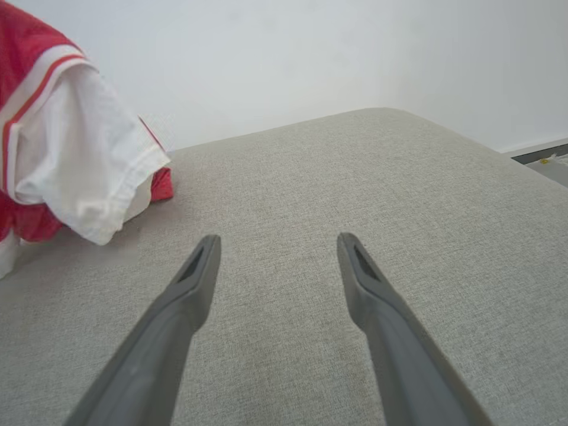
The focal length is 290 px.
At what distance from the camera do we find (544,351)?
0.495 feet

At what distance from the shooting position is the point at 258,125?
0.70 meters

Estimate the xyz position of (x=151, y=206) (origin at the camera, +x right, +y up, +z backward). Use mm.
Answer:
(-144, 7, -316)

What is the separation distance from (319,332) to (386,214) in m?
0.13

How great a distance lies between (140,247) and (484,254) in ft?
0.94

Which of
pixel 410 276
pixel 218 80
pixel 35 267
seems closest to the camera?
pixel 410 276

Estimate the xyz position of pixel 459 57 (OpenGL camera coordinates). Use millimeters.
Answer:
(427, 380, -710)

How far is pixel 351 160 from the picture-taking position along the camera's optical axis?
347 mm

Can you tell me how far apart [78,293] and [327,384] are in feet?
0.68

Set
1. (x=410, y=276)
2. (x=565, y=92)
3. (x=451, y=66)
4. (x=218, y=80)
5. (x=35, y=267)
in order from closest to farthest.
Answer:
(x=410, y=276) → (x=35, y=267) → (x=218, y=80) → (x=451, y=66) → (x=565, y=92)

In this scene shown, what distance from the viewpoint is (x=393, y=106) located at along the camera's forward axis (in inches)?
29.18

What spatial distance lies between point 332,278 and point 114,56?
2.039ft

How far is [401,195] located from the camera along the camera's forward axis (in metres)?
0.28

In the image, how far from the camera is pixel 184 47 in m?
0.59

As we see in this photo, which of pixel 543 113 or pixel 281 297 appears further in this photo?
pixel 543 113

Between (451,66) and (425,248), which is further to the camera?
(451,66)

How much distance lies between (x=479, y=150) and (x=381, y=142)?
0.12 m

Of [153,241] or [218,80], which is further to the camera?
[218,80]

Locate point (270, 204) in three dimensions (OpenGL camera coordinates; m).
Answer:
(-0.014, 0.009, -0.291)

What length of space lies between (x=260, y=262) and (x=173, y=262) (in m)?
0.07

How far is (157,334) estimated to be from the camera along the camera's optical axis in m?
0.07

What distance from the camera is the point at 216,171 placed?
0.37 meters

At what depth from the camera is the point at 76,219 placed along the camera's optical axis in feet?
0.75
